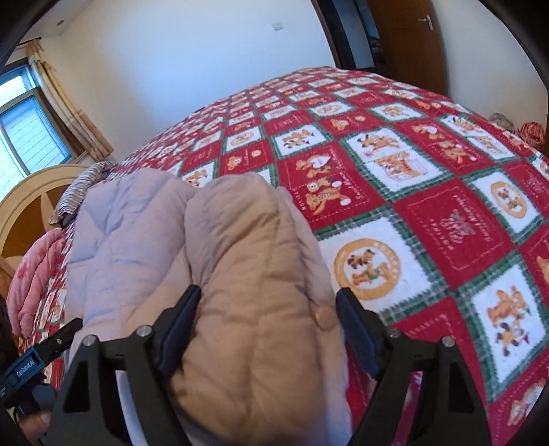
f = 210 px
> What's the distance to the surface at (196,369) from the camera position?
around 2.8in
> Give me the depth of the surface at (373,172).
around 8.0in
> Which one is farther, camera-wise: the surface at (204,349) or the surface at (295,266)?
the surface at (295,266)
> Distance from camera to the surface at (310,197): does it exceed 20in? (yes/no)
no
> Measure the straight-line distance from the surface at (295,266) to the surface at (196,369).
around 2.7in
